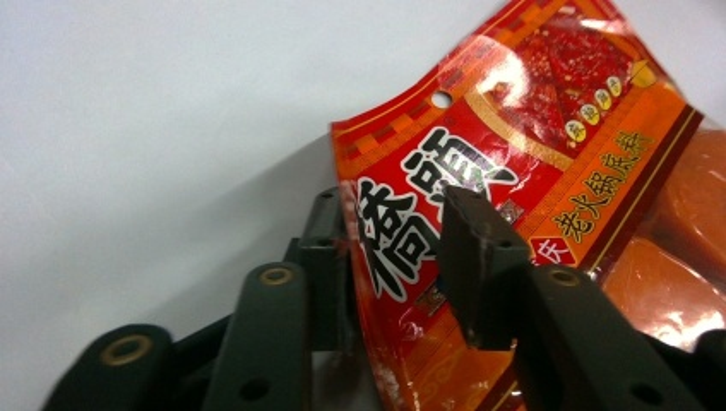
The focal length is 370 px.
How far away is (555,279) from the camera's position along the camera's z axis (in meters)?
0.07

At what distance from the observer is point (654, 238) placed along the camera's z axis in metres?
0.12

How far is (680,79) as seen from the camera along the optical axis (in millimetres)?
179

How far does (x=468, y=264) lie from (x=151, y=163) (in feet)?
0.31

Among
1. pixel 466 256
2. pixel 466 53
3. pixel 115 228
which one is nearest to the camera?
pixel 466 256

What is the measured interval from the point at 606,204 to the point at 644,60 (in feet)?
0.31

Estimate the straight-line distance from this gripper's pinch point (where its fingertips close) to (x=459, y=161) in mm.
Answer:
29

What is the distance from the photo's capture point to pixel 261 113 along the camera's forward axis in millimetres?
125

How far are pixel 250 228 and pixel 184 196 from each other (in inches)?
0.86

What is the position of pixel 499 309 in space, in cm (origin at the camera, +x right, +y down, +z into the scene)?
(2.7, 2.1, 7.4)

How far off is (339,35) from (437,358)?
12.2 cm

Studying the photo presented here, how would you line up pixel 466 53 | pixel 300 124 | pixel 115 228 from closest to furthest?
pixel 115 228, pixel 300 124, pixel 466 53

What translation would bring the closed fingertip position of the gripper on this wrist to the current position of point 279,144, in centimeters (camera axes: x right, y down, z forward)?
(-3.7, -2.7, 0.8)

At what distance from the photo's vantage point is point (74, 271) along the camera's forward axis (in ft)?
0.31

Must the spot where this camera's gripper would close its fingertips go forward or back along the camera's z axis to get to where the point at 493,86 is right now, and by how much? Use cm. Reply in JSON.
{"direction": "forward", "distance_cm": 3.2}

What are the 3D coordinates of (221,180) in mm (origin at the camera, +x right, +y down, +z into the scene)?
(-43, -8, 112)

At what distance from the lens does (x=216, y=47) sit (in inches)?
5.21

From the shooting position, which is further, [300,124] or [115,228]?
[300,124]

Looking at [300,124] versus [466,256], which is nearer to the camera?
[466,256]

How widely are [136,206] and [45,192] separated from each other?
2.4 centimetres

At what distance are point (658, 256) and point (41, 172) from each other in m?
0.19

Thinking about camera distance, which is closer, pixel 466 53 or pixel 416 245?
pixel 416 245

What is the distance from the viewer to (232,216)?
108 mm

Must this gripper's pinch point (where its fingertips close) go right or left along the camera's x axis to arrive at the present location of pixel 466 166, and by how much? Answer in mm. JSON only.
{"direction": "right", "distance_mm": 22}

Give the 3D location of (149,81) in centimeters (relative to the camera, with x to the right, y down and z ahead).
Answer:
(-7.0, -4.1, 12.2)

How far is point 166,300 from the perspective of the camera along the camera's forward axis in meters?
0.10

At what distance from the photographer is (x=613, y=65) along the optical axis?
0.16 m
